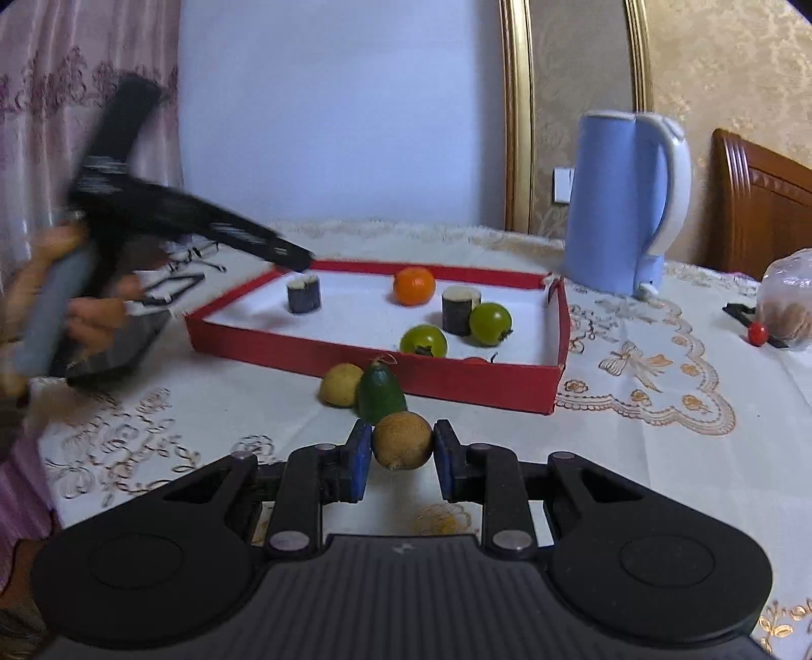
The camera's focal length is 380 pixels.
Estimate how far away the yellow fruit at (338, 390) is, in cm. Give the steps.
Actual size ≈ 2.9 cm
Endpoints: (334, 407), (345, 363)
Size in pixels = sqrt((345 - 334)^2 + (407 - 363)^2) = 45 px
Depth = focal length * actual size / size in pixels = 380 * 2.9 / 45 = 24.5 cm
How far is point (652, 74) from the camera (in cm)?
68.7
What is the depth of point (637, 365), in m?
0.27
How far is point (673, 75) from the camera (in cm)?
66.2
